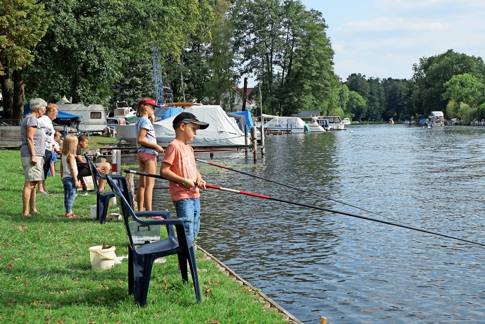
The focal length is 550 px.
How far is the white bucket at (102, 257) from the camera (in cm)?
657.8
